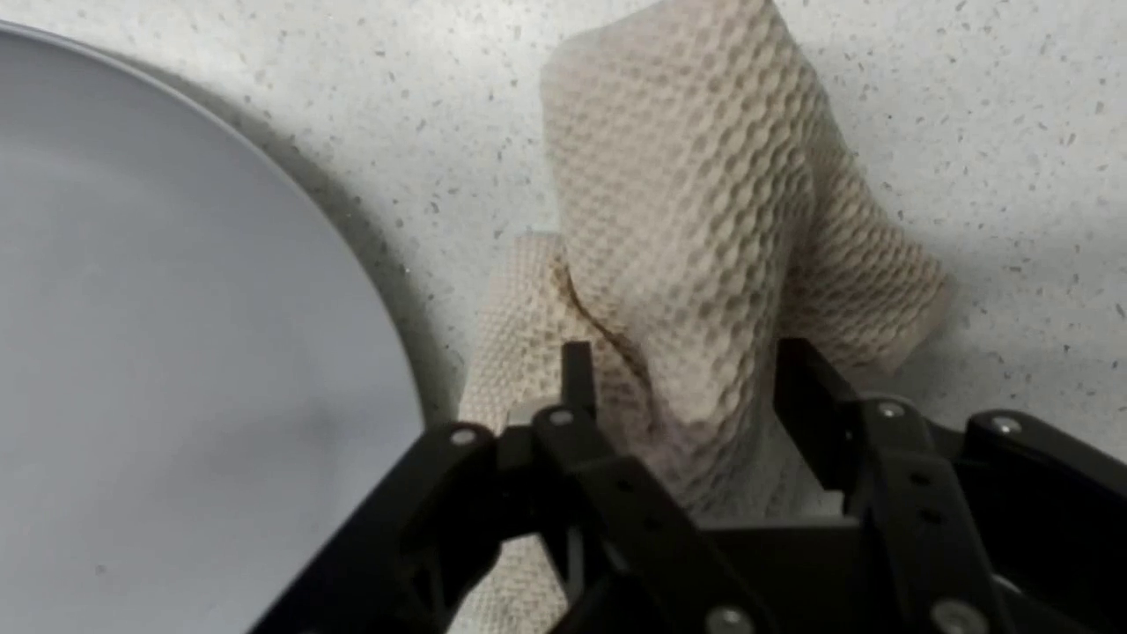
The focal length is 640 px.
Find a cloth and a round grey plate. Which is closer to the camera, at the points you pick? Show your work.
Cloth: at (729, 247), depth: about 14.1 cm
Round grey plate: at (213, 415), depth: about 21.0 cm
Compare the depths: 14.1 < 21.0
Closer: cloth
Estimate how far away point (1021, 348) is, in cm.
22.5
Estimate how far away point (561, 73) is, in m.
0.161
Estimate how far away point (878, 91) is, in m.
0.205
